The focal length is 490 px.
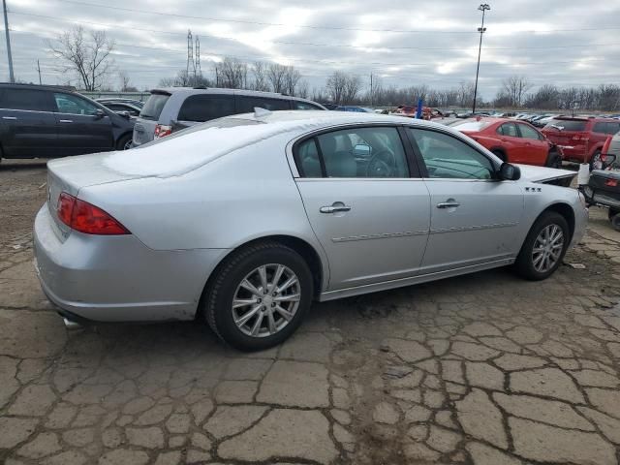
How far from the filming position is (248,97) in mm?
8930

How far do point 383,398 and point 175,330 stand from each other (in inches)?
60.8

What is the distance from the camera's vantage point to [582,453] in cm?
238

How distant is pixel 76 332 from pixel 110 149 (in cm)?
843

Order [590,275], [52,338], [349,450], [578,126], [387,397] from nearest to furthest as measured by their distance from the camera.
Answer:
[349,450]
[387,397]
[52,338]
[590,275]
[578,126]

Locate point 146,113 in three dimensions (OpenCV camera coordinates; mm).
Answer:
(-2919, -2122, 8836)

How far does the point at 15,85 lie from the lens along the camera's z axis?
389 inches

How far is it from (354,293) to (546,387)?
1342mm

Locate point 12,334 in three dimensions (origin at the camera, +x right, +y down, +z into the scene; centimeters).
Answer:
(-200, 69, 331)

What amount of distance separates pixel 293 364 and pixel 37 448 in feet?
4.62

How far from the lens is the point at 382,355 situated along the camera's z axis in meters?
3.23

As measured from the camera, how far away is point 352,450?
234 cm

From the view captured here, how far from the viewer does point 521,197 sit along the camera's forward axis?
4316 millimetres

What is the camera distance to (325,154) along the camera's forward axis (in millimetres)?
3391

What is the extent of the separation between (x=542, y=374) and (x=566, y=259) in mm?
2863

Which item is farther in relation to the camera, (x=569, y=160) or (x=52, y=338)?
(x=569, y=160)

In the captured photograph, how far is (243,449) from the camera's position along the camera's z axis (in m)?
2.31

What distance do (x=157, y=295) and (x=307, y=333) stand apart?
115 cm

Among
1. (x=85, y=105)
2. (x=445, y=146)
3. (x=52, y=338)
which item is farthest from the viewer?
(x=85, y=105)

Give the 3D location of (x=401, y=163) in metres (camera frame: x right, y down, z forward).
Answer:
(0.69, -0.52, 3.72)

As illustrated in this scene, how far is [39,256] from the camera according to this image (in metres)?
3.00

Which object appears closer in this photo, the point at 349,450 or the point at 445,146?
the point at 349,450

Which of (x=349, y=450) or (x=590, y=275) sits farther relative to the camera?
(x=590, y=275)
